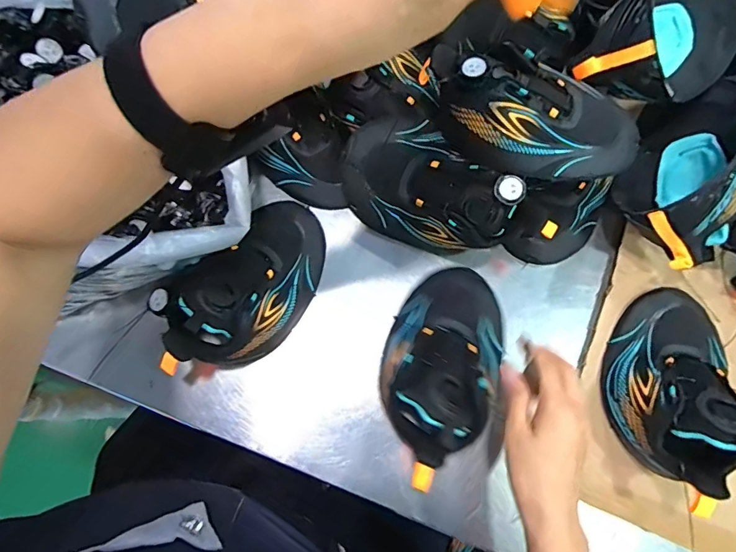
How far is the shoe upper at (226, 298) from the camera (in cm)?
44.8
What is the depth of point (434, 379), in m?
0.40
